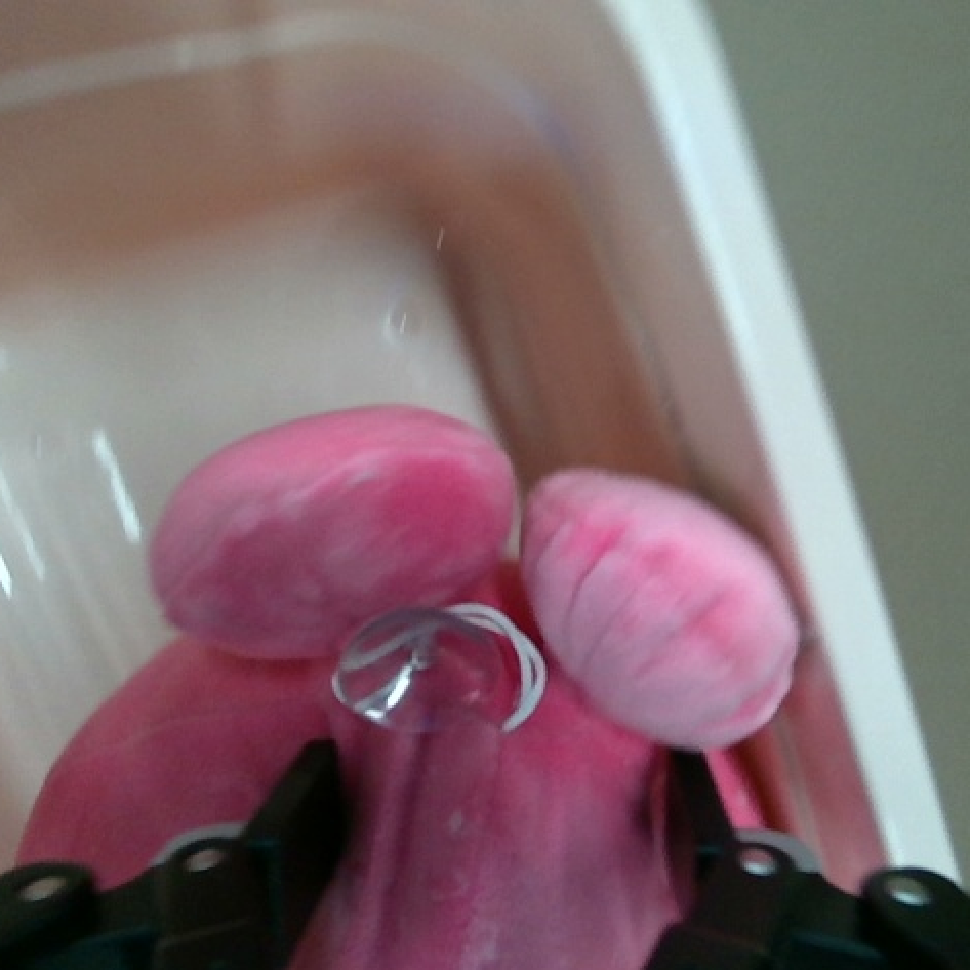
Determine whether the toy is within 5 centimeters of the end-effector fingertips. Answer yes or no.
yes
